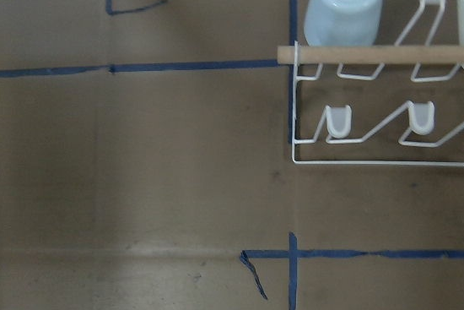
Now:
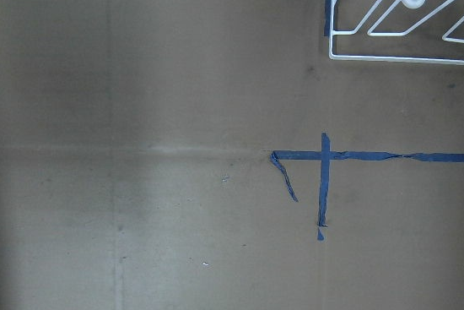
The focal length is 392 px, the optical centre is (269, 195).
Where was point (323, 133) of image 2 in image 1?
[290, 233]
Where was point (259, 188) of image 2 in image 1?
[230, 287]
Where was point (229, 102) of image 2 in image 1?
[201, 205]
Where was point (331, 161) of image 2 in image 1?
[299, 259]
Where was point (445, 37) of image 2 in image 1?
[401, 141]
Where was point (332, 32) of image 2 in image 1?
[294, 141]
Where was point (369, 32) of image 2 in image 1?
[328, 140]
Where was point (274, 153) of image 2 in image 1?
[244, 252]
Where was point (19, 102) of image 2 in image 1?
[14, 209]
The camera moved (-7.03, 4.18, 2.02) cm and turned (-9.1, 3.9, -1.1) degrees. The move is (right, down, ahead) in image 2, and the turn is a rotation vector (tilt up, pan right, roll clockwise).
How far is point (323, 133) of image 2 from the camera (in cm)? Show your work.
Match in image 1: (290, 233)
Lens distortion: small
Corrected for the turn = (290, 233) rotated by (9.1, -3.9, 1.1) degrees = (263, 171)
Disparity in x = 263 - 323 = -60 px
Pixels from centre = 263 - 269 = -6 px
Depth = (focal length * move right - pixels from centre * move ahead) / disparity = (392 * (-7.03) - (-6) * 2.02) / (-60) = (-2755.76 - (-12.12)) / (-60) = -2743.64 / (-60) = 45.7 cm
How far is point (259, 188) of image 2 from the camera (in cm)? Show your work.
Match in image 1: (230, 287)
Lens distortion: small
Corrected for the turn = (230, 287) rotated by (9.1, -3.9, 1.1) degrees = (203, 223)
Disparity in x = 203 - 259 = -56 px
Pixels from centre = 203 - 269 = -66 px
Depth = (focal length * move right - pixels from centre * move ahead) / disparity = (392 * (-7.03) - (-66) * 2.02) / (-56) = (-2755.76 - (-133.32)) / (-56) = -2622.44 / (-56) = 46.8 cm
